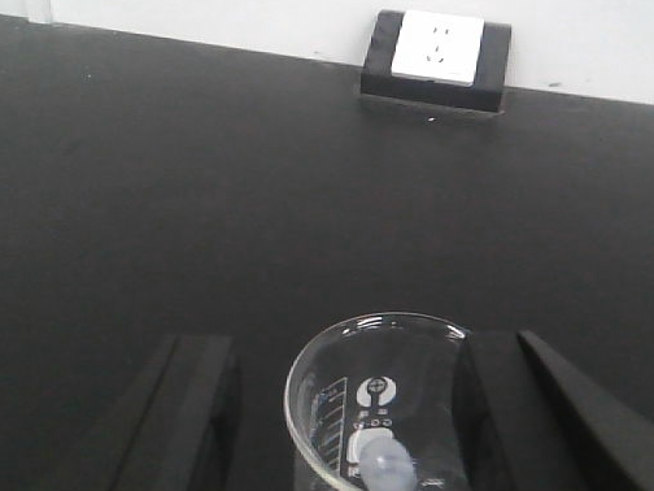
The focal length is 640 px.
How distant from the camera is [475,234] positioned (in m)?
0.452

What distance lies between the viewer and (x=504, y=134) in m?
0.597

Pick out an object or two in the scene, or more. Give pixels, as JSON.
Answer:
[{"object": "small clear beaker", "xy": [376, 398]}]

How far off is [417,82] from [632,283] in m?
0.321

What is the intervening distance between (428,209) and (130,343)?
0.235 m

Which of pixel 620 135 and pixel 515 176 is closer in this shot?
pixel 515 176

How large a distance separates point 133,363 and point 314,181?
220 millimetres

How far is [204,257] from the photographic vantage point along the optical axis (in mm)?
416

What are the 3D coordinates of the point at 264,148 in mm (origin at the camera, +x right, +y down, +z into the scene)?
(-54, -83, 550)

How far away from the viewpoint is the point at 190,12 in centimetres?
75.9

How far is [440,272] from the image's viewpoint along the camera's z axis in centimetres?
41.3

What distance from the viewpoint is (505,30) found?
66.8 cm

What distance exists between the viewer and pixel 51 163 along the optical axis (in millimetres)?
514

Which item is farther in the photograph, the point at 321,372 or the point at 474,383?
the point at 321,372

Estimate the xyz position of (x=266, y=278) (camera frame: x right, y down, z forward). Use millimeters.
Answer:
(-37, 20, 400)

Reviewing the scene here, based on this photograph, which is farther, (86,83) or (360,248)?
(86,83)

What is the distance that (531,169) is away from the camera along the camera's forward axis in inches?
21.26

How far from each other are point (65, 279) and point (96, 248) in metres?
0.034
